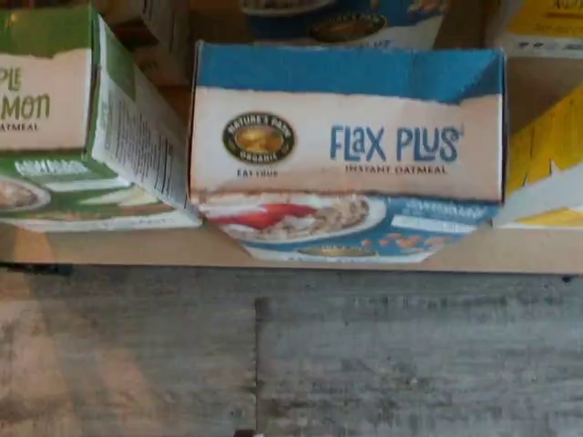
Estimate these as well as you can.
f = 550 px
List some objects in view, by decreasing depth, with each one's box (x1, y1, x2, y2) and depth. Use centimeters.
- yellow box: [486, 0, 583, 58]; 37.0 cm
- blue oatmeal box: [241, 0, 448, 49]; 33.3 cm
- yellow box: [495, 86, 583, 229]; 30.5 cm
- green oatmeal box: [0, 6, 200, 231]; 22.1 cm
- blue oatmeal box: [190, 44, 506, 262]; 22.0 cm

